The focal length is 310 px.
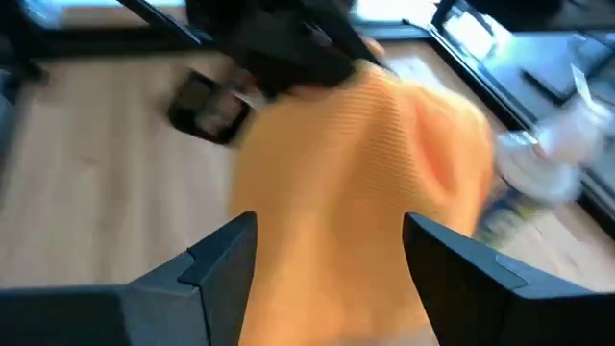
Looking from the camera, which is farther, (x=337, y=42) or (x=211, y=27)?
(x=211, y=27)

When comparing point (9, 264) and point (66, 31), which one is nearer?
point (9, 264)

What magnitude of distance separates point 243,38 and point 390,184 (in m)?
0.103

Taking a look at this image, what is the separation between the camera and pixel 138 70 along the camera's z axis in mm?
497

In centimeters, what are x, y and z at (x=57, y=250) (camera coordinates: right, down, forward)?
(-25.6, 7.8, 31.3)

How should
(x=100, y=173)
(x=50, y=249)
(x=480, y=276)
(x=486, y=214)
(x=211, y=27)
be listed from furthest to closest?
(x=100, y=173), (x=50, y=249), (x=486, y=214), (x=211, y=27), (x=480, y=276)

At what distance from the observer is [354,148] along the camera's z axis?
14.4 cm

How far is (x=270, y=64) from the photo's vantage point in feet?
0.523

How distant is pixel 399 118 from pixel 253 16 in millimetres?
90

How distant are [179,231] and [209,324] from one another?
30.6cm

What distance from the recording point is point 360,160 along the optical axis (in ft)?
0.480

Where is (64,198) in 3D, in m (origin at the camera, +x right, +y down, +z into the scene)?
(-0.276, 0.028, 0.348)

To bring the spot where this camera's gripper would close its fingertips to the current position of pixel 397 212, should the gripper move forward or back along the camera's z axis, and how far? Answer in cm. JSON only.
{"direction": "forward", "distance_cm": 4.3}

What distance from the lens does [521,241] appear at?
1.311 feet

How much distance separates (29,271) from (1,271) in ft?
0.076

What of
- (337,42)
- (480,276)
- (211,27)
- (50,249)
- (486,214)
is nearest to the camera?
(480,276)

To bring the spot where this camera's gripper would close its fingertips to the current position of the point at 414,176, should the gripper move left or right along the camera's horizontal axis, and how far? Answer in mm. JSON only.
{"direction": "right", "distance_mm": 39}

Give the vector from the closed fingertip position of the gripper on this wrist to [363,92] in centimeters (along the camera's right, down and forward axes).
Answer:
(1.4, -5.4, 2.9)

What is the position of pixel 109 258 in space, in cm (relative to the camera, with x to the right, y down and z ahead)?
(-20.5, 8.7, 31.7)

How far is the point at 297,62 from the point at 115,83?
441 millimetres

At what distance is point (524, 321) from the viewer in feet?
0.183

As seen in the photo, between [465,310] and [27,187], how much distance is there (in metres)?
0.451

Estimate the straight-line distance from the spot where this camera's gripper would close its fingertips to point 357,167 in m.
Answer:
0.046

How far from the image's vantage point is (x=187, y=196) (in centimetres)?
37.4

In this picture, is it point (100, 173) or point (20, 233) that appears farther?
point (100, 173)

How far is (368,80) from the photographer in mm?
139

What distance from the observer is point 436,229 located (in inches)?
3.53
